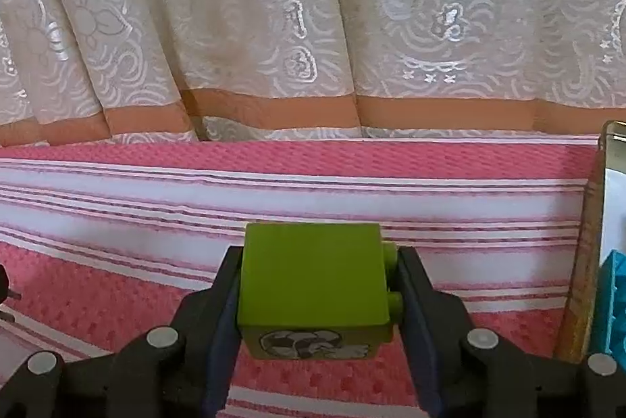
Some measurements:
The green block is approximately 0.04 m in width.
